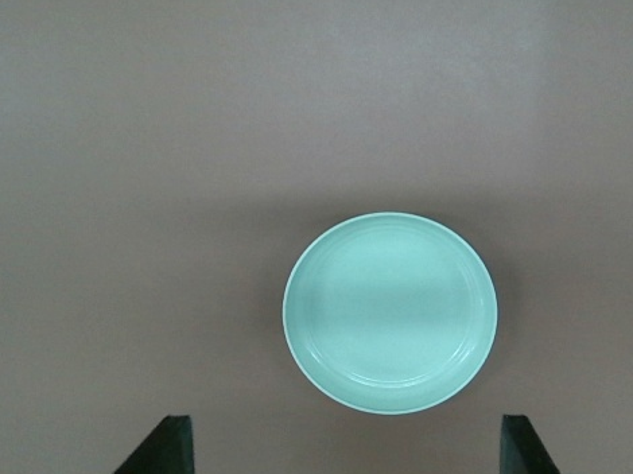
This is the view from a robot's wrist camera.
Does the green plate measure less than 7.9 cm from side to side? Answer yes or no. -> no
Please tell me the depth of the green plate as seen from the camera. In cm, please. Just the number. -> 50.2
